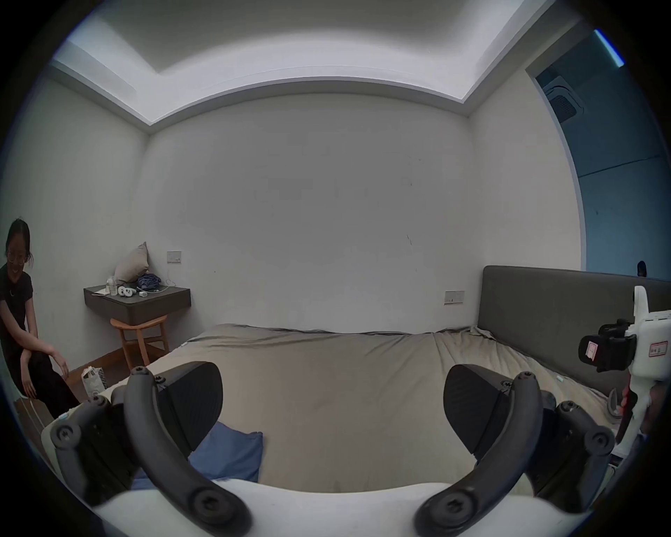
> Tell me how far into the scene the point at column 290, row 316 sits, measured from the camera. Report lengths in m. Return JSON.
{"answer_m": 1.30}
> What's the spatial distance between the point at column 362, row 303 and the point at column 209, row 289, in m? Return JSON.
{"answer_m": 1.13}
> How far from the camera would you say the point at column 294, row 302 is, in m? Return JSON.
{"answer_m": 1.29}
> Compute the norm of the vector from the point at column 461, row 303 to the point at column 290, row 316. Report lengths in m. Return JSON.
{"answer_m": 1.25}
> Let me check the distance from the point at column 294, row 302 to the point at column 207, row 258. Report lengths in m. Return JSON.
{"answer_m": 0.75}
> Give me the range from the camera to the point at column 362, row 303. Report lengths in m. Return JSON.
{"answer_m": 1.29}
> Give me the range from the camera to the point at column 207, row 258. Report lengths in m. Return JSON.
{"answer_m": 1.28}
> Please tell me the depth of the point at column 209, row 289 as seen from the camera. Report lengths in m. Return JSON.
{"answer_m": 1.29}
